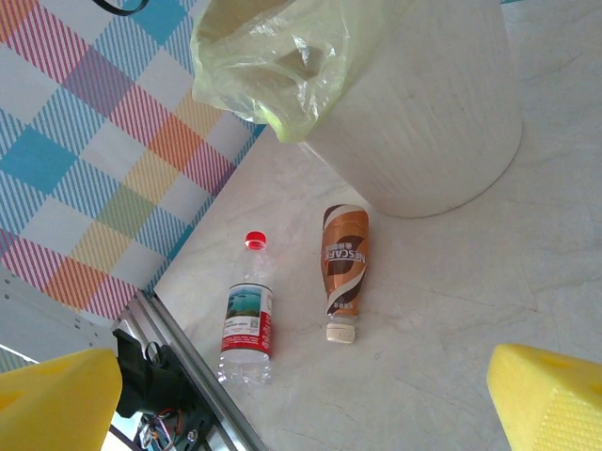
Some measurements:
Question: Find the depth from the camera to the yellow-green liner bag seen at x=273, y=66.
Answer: Approx. 10.6 inches.

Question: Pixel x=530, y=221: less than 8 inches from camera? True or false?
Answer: False.

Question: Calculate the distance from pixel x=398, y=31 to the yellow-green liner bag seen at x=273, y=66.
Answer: Approx. 3.6 inches.

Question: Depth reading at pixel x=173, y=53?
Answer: Approx. 28.3 inches.

